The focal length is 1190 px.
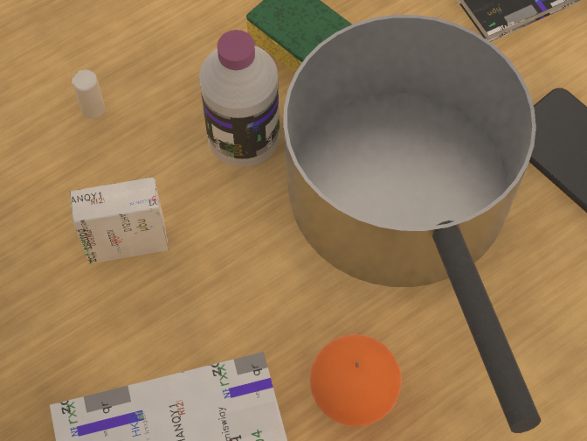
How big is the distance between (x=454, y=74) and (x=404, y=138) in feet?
0.238

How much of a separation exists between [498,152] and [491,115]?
1.47 inches

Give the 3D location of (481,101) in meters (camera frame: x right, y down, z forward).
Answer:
(0.164, -0.104, 1.039)

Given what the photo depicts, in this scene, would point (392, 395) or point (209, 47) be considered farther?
point (209, 47)

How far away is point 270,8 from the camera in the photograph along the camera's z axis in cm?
109.3

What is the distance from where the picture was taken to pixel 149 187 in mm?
958

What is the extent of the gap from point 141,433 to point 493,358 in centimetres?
28.0

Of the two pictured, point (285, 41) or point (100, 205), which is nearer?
point (100, 205)

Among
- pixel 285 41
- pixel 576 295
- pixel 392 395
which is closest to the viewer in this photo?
pixel 392 395

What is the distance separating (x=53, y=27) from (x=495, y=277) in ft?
1.562

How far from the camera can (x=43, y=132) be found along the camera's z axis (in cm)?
107.6

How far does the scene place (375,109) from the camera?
1079mm

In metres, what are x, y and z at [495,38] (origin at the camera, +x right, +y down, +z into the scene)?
(0.189, -0.171, 1.117)

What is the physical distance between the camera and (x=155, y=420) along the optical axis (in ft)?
3.037

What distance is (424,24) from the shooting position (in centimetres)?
99.5

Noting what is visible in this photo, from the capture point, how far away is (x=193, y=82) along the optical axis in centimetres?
109.8

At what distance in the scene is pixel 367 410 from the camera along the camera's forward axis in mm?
906
